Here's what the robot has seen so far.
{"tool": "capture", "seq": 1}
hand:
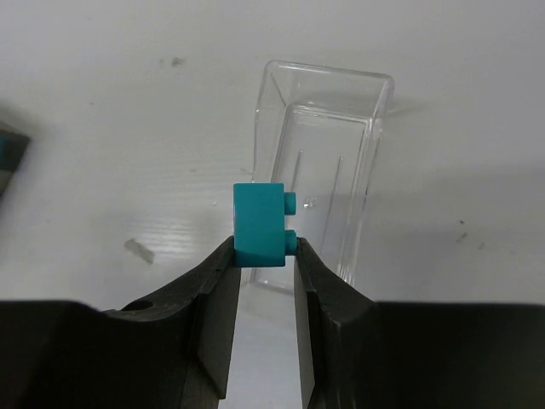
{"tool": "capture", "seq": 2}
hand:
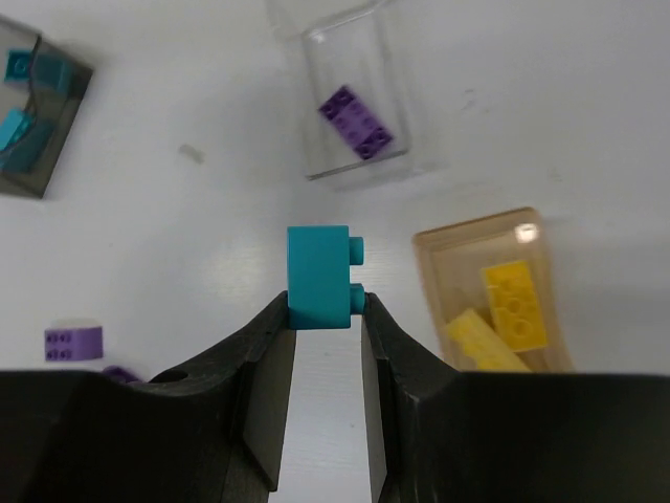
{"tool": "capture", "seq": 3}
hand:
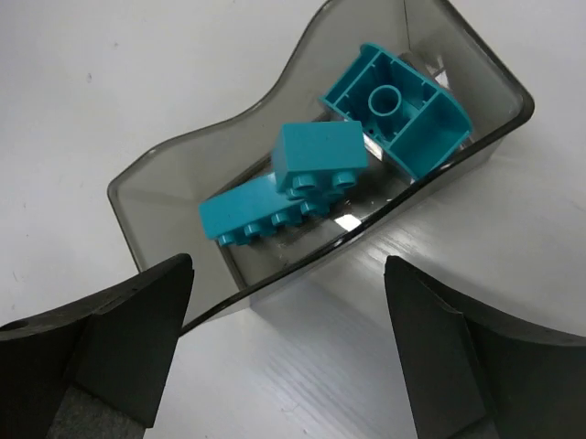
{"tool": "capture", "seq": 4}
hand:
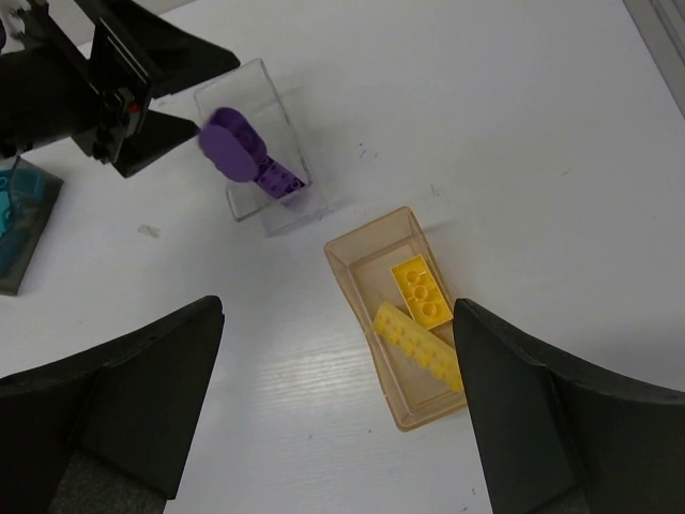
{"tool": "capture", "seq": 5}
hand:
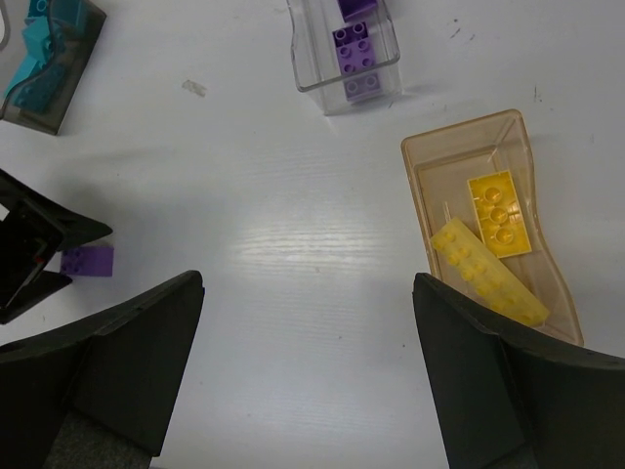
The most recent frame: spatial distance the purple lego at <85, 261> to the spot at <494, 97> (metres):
0.423
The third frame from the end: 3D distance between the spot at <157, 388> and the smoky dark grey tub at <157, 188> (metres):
0.102
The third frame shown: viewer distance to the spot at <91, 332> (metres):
0.079
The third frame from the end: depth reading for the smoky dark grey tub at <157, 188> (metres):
0.184
